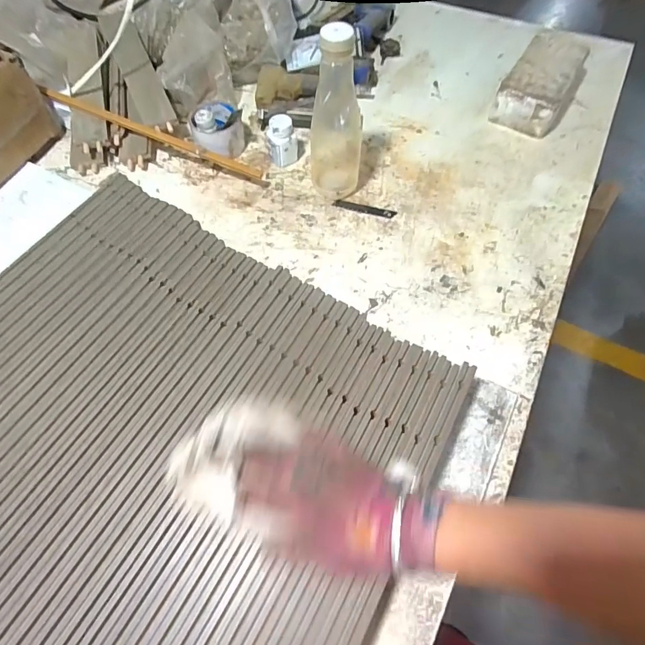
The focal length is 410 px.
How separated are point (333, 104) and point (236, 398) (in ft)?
1.285

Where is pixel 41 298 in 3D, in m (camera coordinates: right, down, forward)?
(-0.316, -0.027, 0.464)

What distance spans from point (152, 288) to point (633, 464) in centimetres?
153.1

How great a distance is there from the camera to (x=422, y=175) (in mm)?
686

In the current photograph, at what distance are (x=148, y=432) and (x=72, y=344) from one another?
0.137 m

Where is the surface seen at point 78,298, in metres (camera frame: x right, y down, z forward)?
(-0.277, -0.028, 0.470)

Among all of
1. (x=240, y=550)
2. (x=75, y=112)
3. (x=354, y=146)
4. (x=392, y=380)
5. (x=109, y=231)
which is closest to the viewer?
(x=240, y=550)

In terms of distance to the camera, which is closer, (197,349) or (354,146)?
(197,349)

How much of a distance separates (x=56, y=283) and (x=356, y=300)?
36.2 cm

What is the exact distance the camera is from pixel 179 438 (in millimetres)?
394

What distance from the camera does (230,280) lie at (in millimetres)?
485

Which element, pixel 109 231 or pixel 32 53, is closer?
pixel 109 231

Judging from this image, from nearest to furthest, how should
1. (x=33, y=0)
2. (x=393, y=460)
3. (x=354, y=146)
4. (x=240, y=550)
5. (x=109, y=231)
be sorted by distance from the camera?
(x=240, y=550) < (x=393, y=460) < (x=109, y=231) < (x=354, y=146) < (x=33, y=0)

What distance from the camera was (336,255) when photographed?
1.972 ft

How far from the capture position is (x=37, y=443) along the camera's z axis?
1.288 feet

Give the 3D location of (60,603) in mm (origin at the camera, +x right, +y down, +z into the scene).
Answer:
(-208, 223, 328)

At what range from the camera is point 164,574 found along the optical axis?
0.340 metres

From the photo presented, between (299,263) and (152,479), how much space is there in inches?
13.30

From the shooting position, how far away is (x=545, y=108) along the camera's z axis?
69.1cm

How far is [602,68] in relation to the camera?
84.4cm

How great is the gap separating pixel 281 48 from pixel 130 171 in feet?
1.158

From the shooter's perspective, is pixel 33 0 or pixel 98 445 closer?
pixel 98 445

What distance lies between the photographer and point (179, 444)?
39.0 cm
